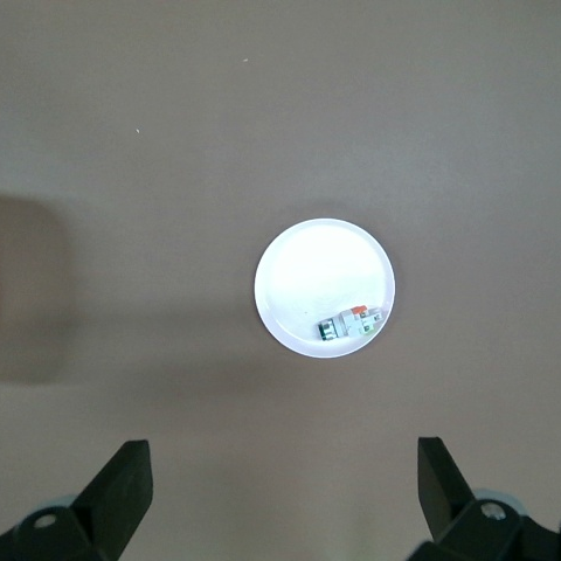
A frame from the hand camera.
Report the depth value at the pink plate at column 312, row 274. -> around 0.602 metres
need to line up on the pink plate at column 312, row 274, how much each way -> right 0.012 metres / up 0.020 metres
